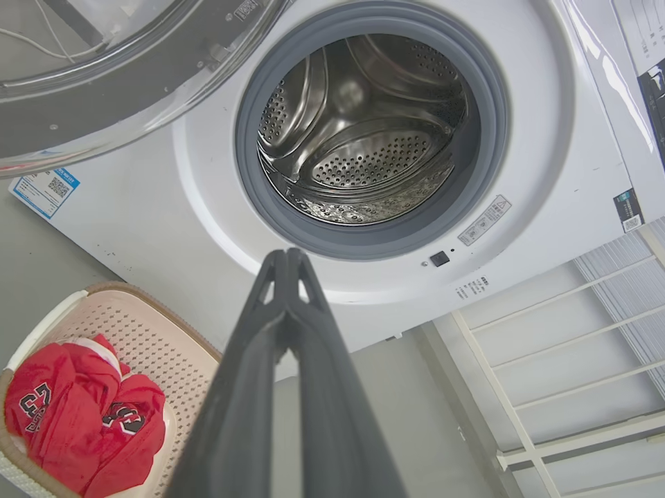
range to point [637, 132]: 16.5 in
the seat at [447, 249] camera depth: not in frame
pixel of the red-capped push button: not visible
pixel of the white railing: [585, 382]
